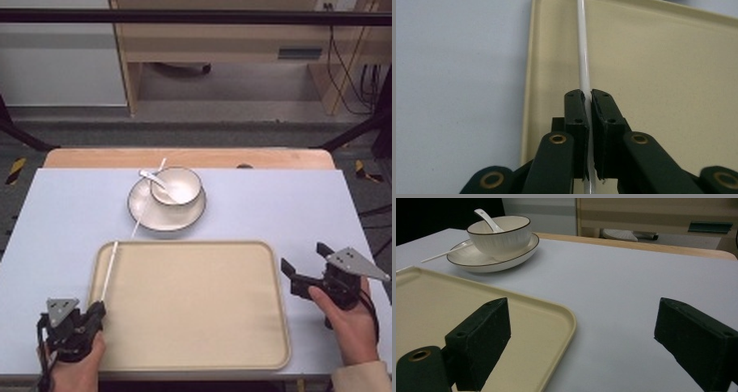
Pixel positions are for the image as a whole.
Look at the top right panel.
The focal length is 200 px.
### What is the distance between the camera and the spot at pixel x=531, y=150? [millimeters]
113 mm.

### What is the distance between the camera and the spot at pixel x=524, y=78? [millimeters]
139 mm.

### What is the distance between the camera and the spot at pixel x=490, y=95? [millimeters]
126 mm.

### What is the distance between the camera and the spot at pixel x=649, y=143? [millimeters]
68 mm.

